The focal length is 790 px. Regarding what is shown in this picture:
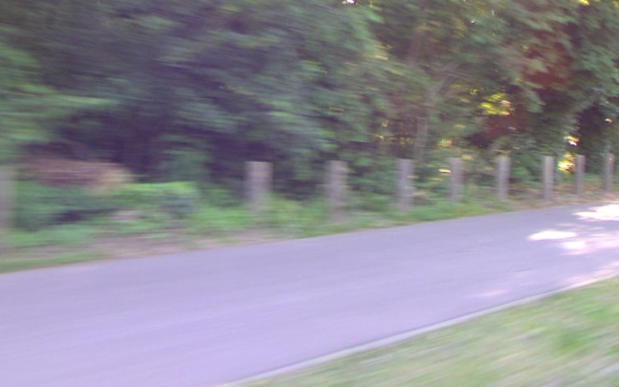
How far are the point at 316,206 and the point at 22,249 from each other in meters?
5.21

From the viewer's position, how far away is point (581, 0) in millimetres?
16381

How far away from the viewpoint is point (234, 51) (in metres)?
10.8

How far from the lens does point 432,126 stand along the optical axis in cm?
1545

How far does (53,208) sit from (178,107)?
346 cm

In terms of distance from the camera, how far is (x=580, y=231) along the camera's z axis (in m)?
11.8

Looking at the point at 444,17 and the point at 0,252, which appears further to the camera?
the point at 444,17

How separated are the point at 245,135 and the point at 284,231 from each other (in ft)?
5.69

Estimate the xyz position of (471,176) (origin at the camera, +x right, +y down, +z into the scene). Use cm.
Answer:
(307, -35, 1618)

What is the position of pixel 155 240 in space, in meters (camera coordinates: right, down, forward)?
(-1.69, 0.51, 8.58)

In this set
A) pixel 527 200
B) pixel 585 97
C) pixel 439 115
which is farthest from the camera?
pixel 585 97

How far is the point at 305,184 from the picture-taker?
12.9m

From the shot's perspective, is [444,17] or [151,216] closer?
[151,216]

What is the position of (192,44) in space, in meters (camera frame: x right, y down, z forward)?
(-1.64, -2.01, 10.86)

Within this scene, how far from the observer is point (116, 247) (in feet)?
26.7

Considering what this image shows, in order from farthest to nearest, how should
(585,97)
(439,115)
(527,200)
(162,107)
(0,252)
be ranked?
(585,97)
(439,115)
(527,200)
(162,107)
(0,252)

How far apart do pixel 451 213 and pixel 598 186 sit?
7.29 metres

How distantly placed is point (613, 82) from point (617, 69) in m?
0.31

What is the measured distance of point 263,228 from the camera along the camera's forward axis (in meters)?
9.83

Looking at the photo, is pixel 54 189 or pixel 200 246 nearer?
pixel 200 246

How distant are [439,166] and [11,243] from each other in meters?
9.35

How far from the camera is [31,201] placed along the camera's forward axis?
27.7 feet

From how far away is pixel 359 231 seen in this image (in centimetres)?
1055
